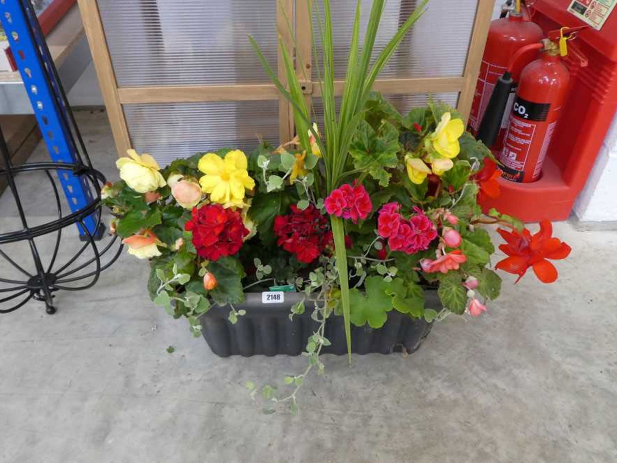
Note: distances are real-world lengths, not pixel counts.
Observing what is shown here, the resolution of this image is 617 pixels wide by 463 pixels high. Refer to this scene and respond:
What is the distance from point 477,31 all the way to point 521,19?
16.4 inches

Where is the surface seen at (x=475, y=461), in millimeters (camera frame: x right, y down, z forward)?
(314, 431, 948)

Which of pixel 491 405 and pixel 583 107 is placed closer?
pixel 491 405

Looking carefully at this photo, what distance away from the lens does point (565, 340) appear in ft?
3.83

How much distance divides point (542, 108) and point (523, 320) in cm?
54

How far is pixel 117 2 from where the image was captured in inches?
38.8

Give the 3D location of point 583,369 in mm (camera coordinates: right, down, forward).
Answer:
(604, 302, 1107)

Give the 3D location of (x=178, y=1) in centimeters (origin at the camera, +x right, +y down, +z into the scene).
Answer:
(-26, -46, 100)

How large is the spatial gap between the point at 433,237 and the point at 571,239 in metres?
0.85

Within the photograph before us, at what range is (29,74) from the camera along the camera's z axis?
1.07 m

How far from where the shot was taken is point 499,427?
100 cm

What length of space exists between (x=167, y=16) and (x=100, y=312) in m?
0.70

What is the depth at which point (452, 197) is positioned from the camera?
0.92 m

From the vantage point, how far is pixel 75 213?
3.28ft

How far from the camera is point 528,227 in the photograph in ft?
4.85

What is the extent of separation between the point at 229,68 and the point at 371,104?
1.13 ft

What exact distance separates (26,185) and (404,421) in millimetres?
1383

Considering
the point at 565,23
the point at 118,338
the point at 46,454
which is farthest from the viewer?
the point at 565,23

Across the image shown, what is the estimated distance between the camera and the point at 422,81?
3.70ft

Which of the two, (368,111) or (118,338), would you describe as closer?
(368,111)

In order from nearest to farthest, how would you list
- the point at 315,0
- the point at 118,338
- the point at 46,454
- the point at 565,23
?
the point at 315,0, the point at 46,454, the point at 118,338, the point at 565,23

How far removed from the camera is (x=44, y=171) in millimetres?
1686

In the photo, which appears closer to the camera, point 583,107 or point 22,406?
point 22,406
